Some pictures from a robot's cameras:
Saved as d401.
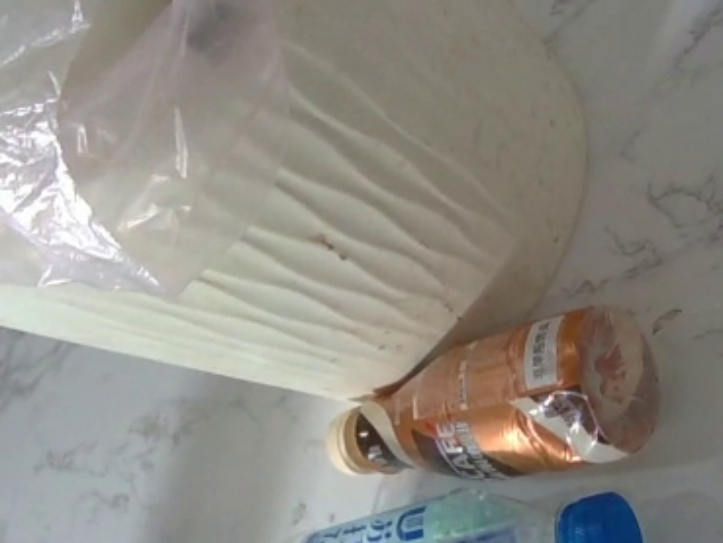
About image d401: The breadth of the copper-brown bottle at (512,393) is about 5.3 cm.
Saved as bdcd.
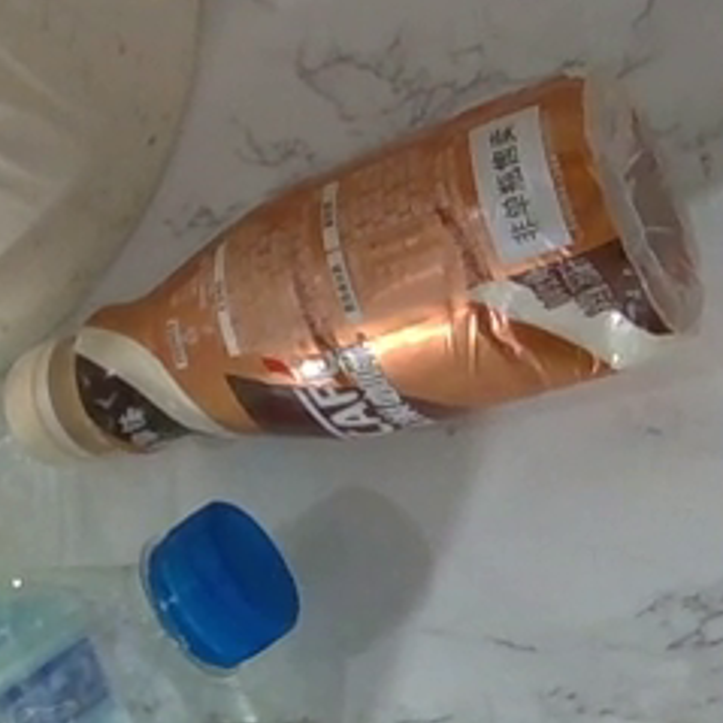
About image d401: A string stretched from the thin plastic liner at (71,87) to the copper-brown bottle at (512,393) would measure 16.9 cm.
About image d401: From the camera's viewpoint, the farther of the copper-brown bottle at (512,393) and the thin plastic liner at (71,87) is the copper-brown bottle.
